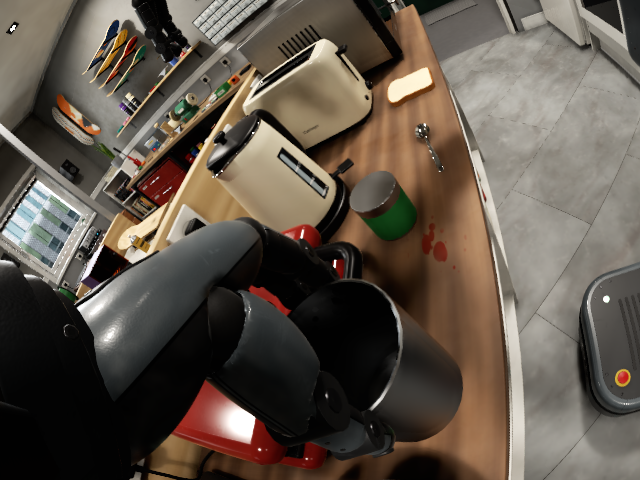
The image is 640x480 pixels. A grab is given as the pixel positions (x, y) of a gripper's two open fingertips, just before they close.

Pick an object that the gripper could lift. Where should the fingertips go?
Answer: [[357, 223], [406, 184]]

